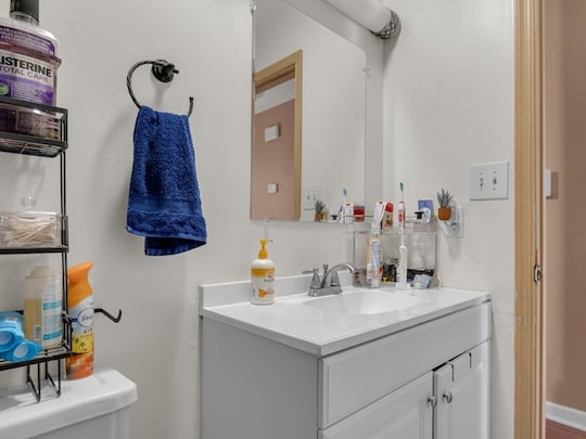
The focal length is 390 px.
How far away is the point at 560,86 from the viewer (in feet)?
6.95

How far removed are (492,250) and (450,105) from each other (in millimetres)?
593

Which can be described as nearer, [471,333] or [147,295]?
[147,295]

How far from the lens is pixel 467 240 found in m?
1.46

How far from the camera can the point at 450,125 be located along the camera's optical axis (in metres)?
1.52

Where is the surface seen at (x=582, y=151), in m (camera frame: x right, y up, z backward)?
(1.57, 0.37, -2.05)

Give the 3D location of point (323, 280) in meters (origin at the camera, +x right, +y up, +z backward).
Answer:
(0.11, -0.21, -1.36)

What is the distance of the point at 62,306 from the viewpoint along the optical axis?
78 cm

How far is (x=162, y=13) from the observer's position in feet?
3.44

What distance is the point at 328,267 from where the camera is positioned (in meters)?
1.47

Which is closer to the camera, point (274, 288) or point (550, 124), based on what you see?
point (274, 288)

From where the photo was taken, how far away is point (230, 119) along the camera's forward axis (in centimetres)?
119

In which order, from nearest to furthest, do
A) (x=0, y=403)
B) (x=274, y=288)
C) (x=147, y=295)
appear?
(x=0, y=403)
(x=147, y=295)
(x=274, y=288)

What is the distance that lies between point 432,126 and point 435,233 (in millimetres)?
444

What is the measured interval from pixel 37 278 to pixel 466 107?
1476 millimetres

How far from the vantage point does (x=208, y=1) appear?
1148 millimetres

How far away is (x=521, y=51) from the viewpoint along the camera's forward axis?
4.37 feet

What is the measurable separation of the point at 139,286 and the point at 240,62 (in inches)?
29.0

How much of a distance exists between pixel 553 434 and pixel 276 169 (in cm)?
203

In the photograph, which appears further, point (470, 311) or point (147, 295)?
point (470, 311)

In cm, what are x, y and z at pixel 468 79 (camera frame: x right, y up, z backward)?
(68, 54, -148)

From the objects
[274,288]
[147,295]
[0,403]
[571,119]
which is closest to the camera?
[0,403]

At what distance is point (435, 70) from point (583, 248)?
4.41ft
